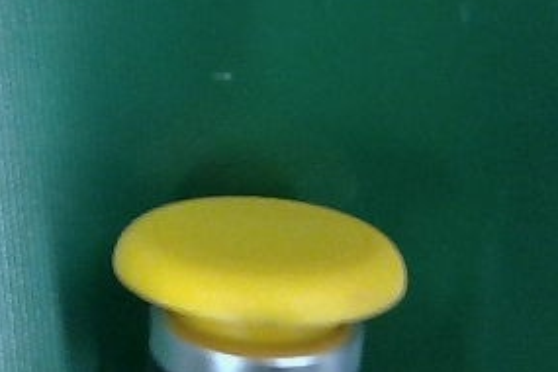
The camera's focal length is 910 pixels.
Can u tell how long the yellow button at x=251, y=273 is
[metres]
0.042 metres
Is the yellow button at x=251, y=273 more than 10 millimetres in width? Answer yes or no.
yes
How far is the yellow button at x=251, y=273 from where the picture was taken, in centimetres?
12.9 centimetres
